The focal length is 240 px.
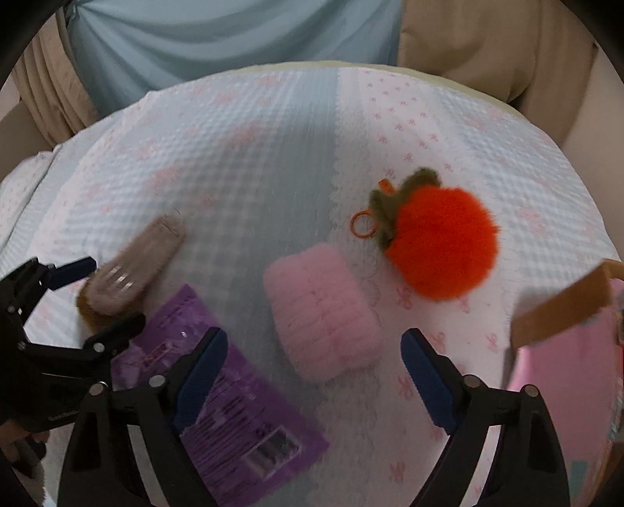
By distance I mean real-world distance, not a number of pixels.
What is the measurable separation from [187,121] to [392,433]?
450mm

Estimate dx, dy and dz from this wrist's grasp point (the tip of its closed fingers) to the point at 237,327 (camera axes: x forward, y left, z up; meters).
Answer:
(0.024, 0.051, -0.005)

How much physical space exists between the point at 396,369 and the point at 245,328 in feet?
0.33

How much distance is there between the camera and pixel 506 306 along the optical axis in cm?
14.7

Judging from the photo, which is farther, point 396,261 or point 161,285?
point 161,285

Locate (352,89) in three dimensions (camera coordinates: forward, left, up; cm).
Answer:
(30.7, -6.5, 28.3)

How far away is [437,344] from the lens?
140mm

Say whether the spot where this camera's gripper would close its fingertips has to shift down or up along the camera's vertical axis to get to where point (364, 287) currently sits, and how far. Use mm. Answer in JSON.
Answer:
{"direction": "up", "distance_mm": 22}

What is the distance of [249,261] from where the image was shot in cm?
17.5

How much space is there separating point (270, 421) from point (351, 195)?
0.18 meters

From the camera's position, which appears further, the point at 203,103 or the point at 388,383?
the point at 203,103

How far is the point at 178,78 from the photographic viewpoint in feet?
1.90

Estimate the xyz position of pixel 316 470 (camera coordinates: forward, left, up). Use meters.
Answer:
(0.108, -0.002, -0.126)

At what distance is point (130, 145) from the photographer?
29.0 centimetres

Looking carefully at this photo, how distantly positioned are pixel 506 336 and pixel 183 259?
0.27 m

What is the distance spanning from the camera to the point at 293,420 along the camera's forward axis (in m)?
0.12

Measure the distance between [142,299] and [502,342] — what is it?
0.956 feet

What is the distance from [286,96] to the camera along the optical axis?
30.0 centimetres

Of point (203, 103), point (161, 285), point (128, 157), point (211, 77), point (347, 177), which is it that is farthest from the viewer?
point (211, 77)

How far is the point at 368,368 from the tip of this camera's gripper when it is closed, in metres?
0.04

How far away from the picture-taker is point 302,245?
179 mm

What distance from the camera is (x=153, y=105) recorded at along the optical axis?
0.37 meters

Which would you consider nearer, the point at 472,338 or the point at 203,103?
the point at 472,338

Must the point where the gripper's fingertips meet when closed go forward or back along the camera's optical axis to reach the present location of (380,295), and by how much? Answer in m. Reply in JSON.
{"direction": "forward", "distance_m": 0.029}

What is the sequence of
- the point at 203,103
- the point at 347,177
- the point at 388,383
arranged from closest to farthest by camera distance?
1. the point at 388,383
2. the point at 347,177
3. the point at 203,103

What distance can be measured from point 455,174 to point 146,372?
1.103 ft

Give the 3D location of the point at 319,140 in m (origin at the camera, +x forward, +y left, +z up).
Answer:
(0.238, -0.008, 0.137)
